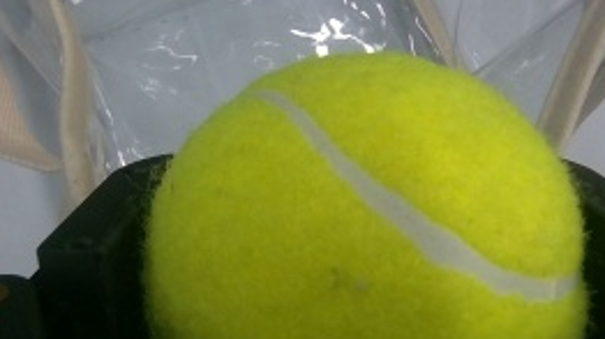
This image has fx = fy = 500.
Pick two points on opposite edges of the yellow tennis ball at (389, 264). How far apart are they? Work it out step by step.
Physical span ≈ 6.4 cm
Endpoints: (146, 264), (580, 264)
Span in the image = 580 - 146 = 434 px
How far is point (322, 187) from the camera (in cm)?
6.5
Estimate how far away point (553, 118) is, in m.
0.137
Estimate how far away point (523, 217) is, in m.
0.067
